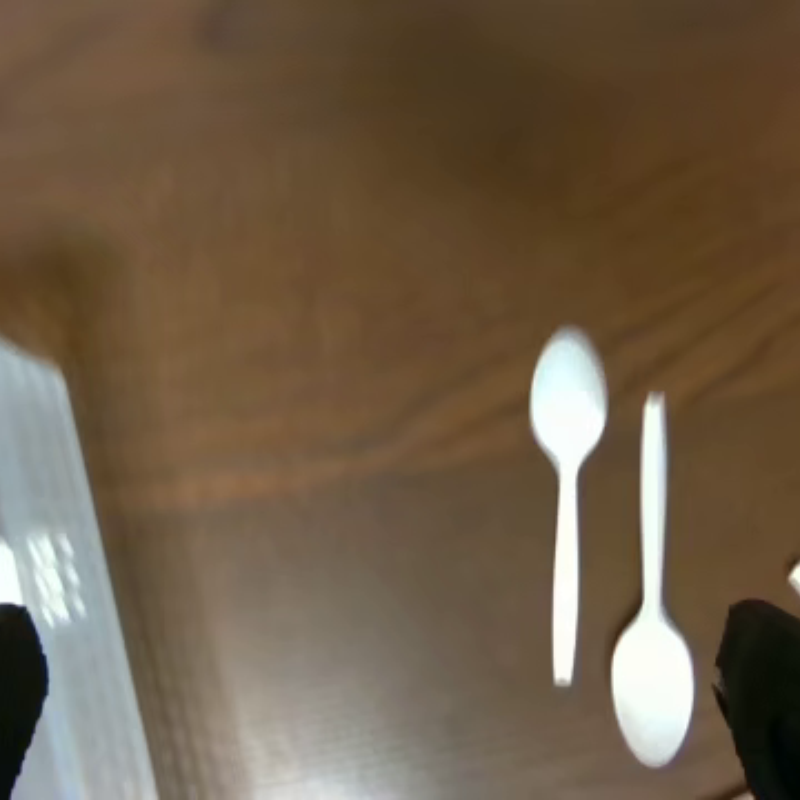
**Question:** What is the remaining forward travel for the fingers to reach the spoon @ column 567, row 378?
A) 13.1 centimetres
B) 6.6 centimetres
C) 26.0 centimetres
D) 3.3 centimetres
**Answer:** C

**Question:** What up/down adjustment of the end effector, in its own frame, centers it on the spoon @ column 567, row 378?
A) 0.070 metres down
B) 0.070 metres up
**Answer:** A

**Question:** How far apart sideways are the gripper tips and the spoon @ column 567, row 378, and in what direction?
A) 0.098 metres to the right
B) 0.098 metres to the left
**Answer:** A

